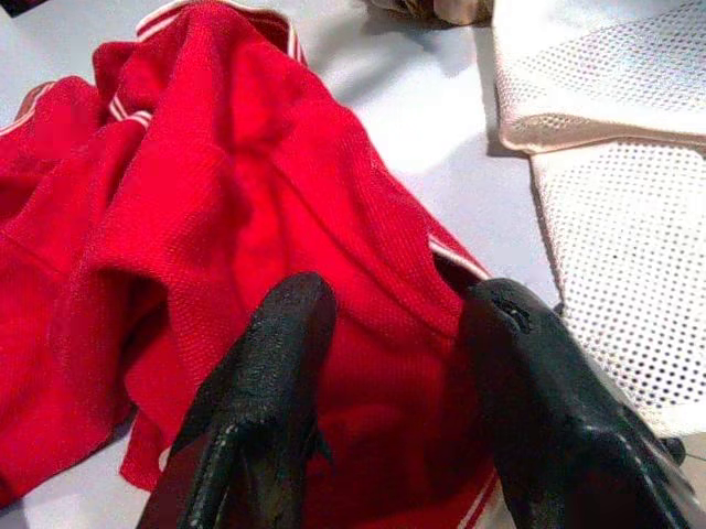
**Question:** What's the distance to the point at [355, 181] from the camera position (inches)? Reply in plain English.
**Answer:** The point at [355, 181] appears at a camera distance of 5.0 inches.

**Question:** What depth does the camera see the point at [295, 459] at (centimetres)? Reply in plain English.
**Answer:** The range from the camera to the point at [295, 459] is 6.6 centimetres.

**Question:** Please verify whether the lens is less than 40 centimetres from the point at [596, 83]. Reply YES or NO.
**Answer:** YES

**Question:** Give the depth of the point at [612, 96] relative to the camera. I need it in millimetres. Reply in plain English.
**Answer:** The point at [612, 96] appears at a camera distance of 162 millimetres.

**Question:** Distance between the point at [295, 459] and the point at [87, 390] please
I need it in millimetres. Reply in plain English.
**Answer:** The 3D distance between the point at [295, 459] and the point at [87, 390] comes to 78 millimetres.

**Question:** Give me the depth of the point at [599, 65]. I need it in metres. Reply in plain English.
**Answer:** The z-distance from the camera to the point at [599, 65] is 0.172 metres.

